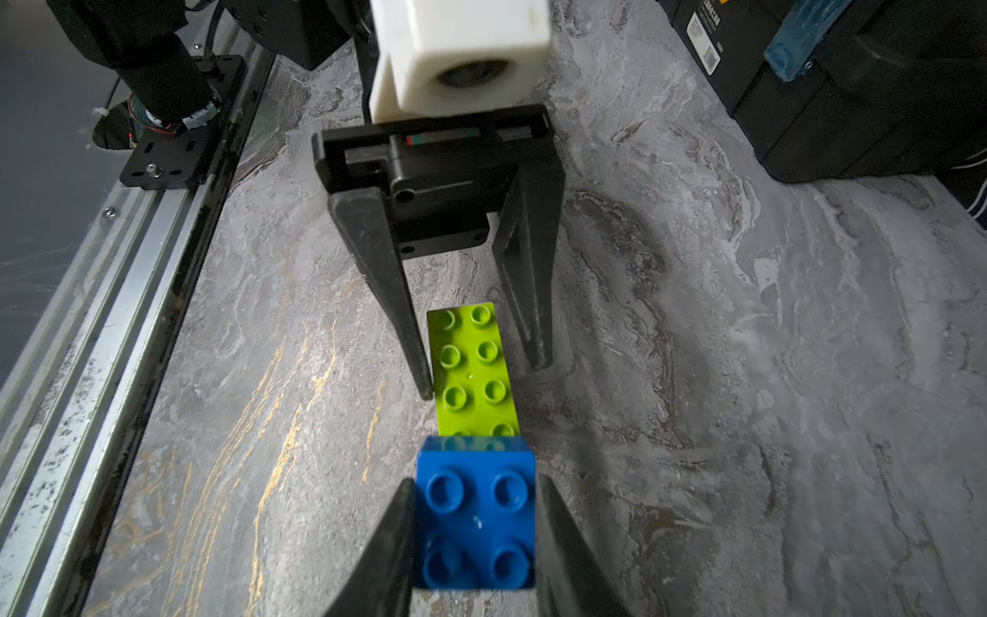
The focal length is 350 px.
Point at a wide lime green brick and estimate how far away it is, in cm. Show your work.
Pixel: (474, 397)
Edge pixels: (433, 376), (506, 368)
Apparent span = sqrt((506 - 433)**2 + (376 - 368)**2) = 73 px
Actual span ~ 3.1 cm
Depth = focal length * actual span / apparent span = 350 * 3.1 / 73 = 14.9 cm
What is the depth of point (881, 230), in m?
0.323
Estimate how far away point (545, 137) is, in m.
0.156
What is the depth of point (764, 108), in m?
0.349
